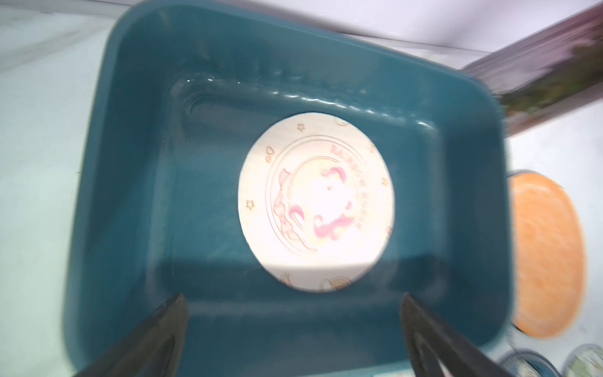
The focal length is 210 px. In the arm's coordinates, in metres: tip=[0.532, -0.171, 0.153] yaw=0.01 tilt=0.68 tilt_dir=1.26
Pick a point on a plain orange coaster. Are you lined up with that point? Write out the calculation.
Plain orange coaster: at (547, 233)
Spot straight below the gripper: (267, 262)
Error right in the picture ≈ 0.427 m
Error up in the picture ≈ 0.022 m
Picture right, in the arm's axes = (cos(yaw), sin(yaw)) = (cos(0.01), sin(0.01)) = (1.000, 0.010)
Picture up, in the arm's axes = (-sin(yaw), cos(yaw)) = (-0.010, 1.000)
Move = error right × picture right + error up × picture up = 0.427 × (1.000, 0.010) + 0.022 × (-0.010, 1.000) = (0.427, 0.026) m
Target = tip + move = (0.532, -0.171) + (0.427, 0.026) = (0.959, -0.145) m
Length of the move = √(0.427² + 0.026²) = 0.428 m
Lined up (within 0.02 m)? 0.428 ≥ 0.02, so no
